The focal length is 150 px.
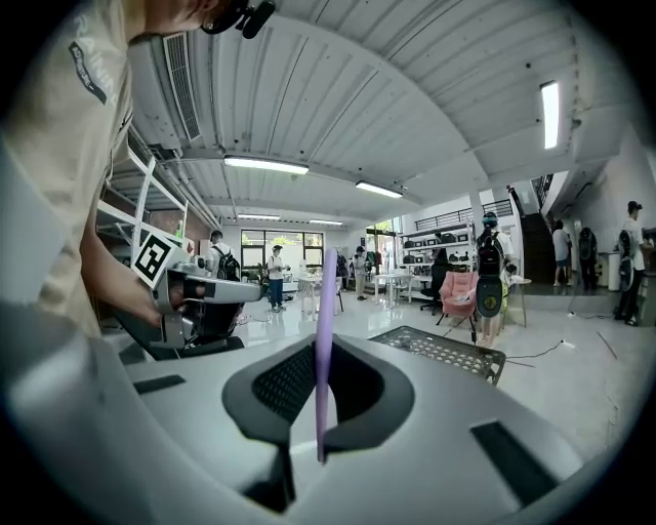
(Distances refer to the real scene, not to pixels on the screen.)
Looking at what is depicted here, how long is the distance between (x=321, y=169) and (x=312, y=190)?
97.2 cm

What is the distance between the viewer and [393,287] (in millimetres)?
3370

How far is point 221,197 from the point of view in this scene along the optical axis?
3.40 m

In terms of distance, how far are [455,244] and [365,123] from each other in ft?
9.93

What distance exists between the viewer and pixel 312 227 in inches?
227.82

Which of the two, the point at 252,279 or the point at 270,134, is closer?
the point at 270,134

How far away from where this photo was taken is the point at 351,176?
281.7cm

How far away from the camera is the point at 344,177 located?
108.65 inches

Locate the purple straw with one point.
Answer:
[325, 339]

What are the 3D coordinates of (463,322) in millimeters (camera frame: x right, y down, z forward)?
(2367, 1074, 2066)

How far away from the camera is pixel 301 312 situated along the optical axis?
11.371 feet

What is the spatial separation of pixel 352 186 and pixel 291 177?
4.450 ft

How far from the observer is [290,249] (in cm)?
575.0

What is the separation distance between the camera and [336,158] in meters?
2.37

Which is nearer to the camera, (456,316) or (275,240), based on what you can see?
(456,316)

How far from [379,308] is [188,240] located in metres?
3.96

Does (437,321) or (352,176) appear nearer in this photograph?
(437,321)

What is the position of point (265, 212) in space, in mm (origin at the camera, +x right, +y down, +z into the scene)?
(-2025, -1579, 4768)
